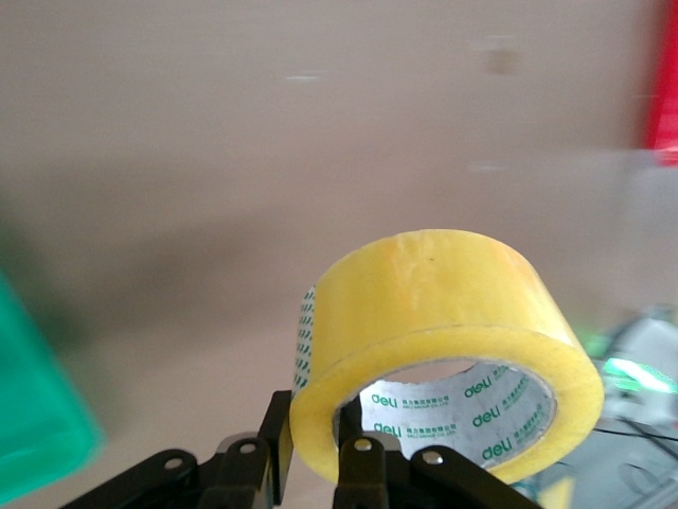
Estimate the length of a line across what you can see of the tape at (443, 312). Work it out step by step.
Physical span ≈ 9.4 cm
Edge pixels: (297, 355), (586, 356)
Span in pixels = √((586 − 297)² + (356 − 355)²) = 289 px
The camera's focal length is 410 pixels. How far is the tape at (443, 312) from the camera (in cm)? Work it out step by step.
Depth = focal length × physical span / span in pixels = 410 × 9.4 / 289 = 13.3 cm
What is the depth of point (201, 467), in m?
0.117
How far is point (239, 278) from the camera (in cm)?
42.2
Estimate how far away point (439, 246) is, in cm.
14.4
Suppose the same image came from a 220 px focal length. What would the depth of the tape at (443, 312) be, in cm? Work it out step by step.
Depth = focal length × physical span / span in pixels = 220 × 9.4 / 289 = 7.2 cm
